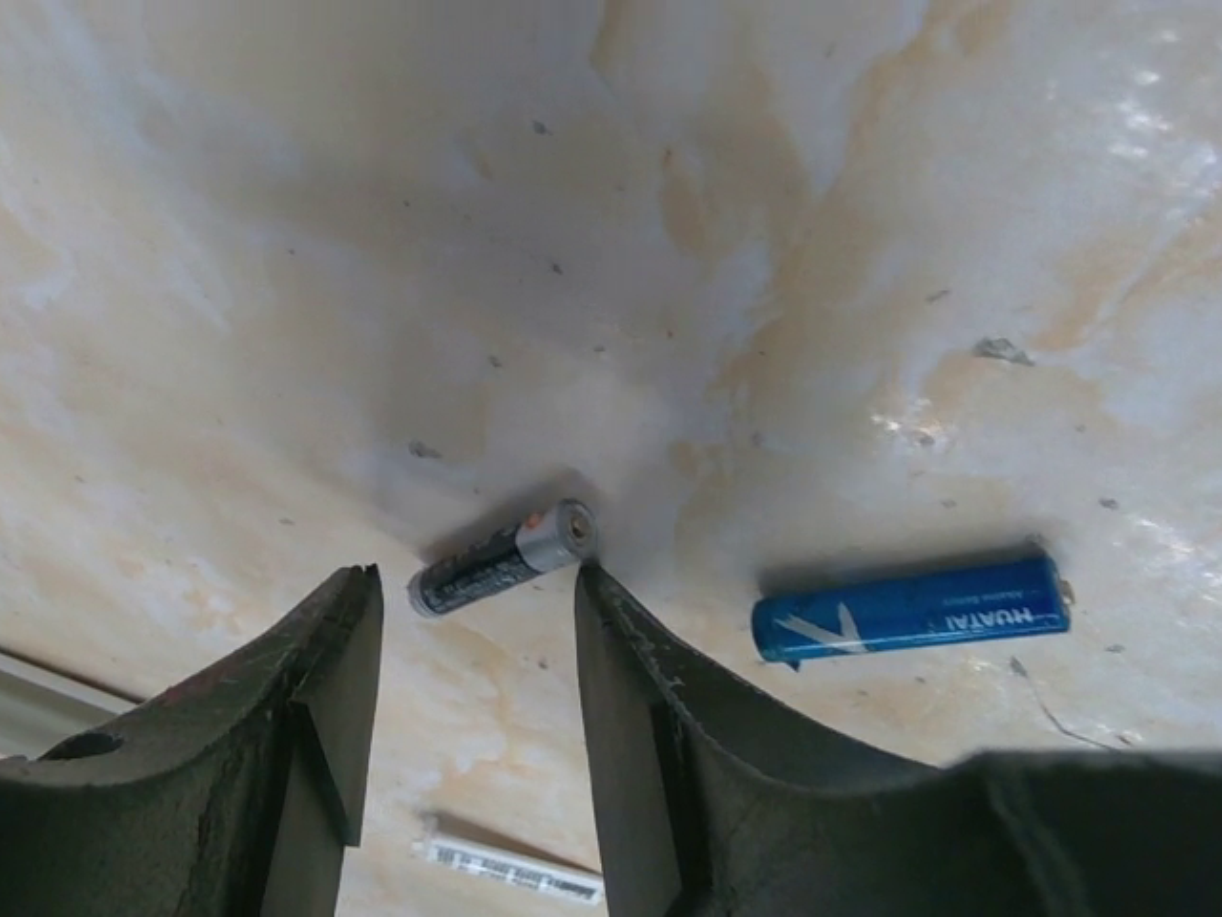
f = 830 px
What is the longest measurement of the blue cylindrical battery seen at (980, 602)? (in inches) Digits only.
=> 1.7
